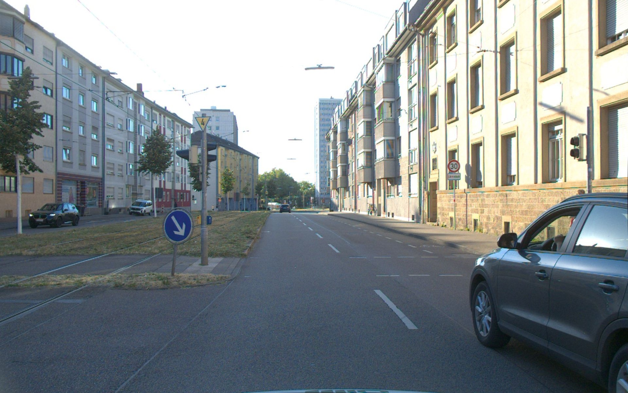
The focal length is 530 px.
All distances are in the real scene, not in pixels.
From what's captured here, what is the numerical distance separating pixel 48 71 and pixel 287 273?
145ft

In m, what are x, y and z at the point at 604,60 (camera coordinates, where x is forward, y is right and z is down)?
(14.52, 7.86, -3.48)

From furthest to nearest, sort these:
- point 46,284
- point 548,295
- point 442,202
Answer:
point 442,202
point 46,284
point 548,295

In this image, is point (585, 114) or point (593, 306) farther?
point (585, 114)

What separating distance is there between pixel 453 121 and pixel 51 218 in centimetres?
2770

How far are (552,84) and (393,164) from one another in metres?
22.5

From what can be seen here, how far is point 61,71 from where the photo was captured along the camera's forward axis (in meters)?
49.8

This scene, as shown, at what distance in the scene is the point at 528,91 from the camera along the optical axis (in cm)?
1871

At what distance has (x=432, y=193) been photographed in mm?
30978

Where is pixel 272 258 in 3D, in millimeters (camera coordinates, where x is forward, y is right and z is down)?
(14854, -1310, 1740)

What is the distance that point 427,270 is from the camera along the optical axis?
12.4m

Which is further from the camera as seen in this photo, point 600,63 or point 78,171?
point 78,171

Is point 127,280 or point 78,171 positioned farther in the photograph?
point 78,171

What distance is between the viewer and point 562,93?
16.7 m

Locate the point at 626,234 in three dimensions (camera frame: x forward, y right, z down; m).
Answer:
(3.84, 2.24, 0.29)

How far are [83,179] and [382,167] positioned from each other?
32840 mm

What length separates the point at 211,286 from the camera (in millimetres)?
9874

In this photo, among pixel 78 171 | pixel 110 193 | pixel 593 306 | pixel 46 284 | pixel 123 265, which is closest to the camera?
pixel 593 306

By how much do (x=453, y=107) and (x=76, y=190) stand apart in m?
41.1

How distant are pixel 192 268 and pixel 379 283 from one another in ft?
15.1

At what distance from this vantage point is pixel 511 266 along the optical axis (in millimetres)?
5167

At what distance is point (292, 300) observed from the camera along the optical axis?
8416mm

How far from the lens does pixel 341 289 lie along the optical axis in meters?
9.46
